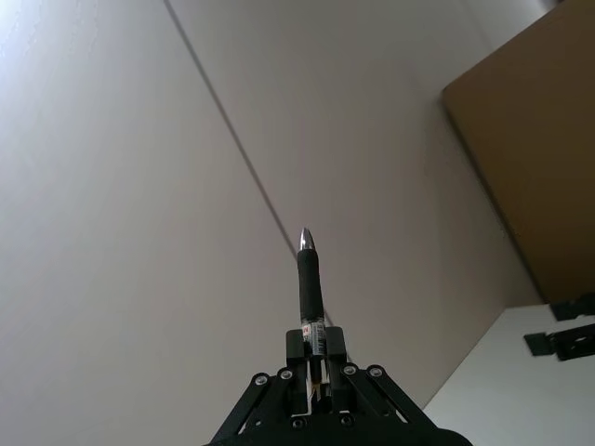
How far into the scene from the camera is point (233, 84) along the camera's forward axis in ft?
1.94

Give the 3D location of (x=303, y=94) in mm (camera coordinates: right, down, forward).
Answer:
(8, -222, 659)

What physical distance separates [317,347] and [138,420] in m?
0.34

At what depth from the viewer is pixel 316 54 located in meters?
0.71

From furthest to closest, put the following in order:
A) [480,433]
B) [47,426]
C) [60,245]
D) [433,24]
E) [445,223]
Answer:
1. [433,24]
2. [445,223]
3. [480,433]
4. [60,245]
5. [47,426]

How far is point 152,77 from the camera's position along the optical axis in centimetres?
52.7

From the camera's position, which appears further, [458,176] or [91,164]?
[458,176]

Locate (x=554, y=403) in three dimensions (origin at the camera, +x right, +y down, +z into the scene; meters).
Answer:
(0.334, 0.243, 0.474)

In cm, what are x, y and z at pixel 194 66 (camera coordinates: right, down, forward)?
(-16.1, -23.4, 56.4)

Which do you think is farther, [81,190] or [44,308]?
[81,190]

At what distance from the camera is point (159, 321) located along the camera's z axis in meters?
0.44

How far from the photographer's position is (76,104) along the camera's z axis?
18.28 inches

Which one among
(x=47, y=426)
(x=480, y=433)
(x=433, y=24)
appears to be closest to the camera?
(x=47, y=426)

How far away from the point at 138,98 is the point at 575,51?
0.73 m

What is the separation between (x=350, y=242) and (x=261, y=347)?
23.1 cm

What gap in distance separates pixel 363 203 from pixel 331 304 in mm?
197

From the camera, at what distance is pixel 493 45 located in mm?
1133

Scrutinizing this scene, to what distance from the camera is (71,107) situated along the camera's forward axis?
1.508 feet

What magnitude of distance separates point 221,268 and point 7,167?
269 millimetres

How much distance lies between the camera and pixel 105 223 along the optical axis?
440mm

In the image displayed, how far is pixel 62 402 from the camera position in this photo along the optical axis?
0.37 m

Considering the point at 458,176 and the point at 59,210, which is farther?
the point at 458,176

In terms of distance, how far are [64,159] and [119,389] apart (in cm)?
27.5
